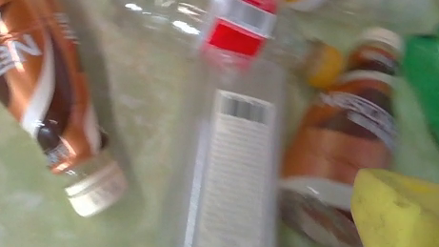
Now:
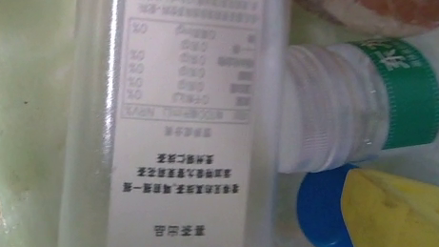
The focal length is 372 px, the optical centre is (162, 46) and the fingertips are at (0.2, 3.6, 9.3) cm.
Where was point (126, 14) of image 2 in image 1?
[198, 230]
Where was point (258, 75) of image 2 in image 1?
out of view
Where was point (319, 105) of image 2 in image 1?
out of view
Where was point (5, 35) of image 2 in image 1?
[111, 222]
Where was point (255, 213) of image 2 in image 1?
out of view
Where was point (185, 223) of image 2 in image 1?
out of view
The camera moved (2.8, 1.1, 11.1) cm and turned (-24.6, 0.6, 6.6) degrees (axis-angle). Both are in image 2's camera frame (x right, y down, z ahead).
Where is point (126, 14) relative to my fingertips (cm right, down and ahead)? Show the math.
Same point in image 1: (198, 230)
Lens distortion: small
Without the rotation = (198, 230) rotated by (24.6, -0.6, -6.6) degrees = (201, 53)
Disparity in x = 201 - 126 = 75 px
Pixels from centre = 201 - 162 = 39 px
Depth = (focal length * move right - pixels from centre * move ahead) / disparity = (372 * 2.8 - 39 * 11.1) / 75 = (1041.6 - 432.9) / 75 = 608.7 / 75 = 8.1 cm
Right of the camera = (x - centre x) * depth / focal length = (126 - 162) * 8.1 / 372 = -0.8 cm
Down from the camera = (y - centre y) * depth / focal length = (14 - 46) * 8.1 / 372 = -0.7 cm
Offset = (right, down, depth) - fingertips = (-0.8, -0.7, 8.1) - (0.2, 3.6, 9.3) = (-1.0, -4.3, -1.2) cm
If I closed now, would that point be between the fingertips? no
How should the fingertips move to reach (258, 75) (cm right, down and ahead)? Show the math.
Same point in image 1: out of view, so can't triangulate
Depth ~ 9.1 cm
Right of the camera = (x - centre x) * depth / focal length = (258 - 162) * 9.1 / 372 = 2.3 cm
Down from the camera = (y - centre y) * depth / focal length = (75 - 46) * 9.1 / 372 = 0.7 cm
Offset = (right, down, depth) - fingertips = (2.3, 0.7, 9.1) - (0.2, 3.6, 9.3) = (2.1, -2.9, -0.2) cm
If I closed now, would that point be between the fingertips? no
